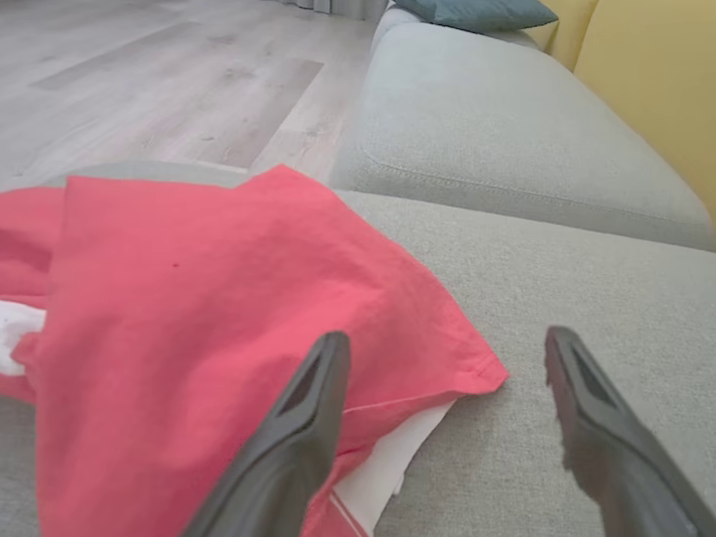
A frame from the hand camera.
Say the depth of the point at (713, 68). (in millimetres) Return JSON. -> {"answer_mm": 778}
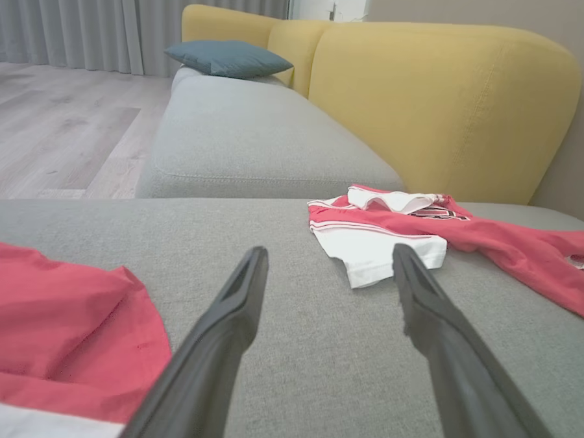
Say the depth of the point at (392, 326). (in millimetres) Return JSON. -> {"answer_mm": 251}
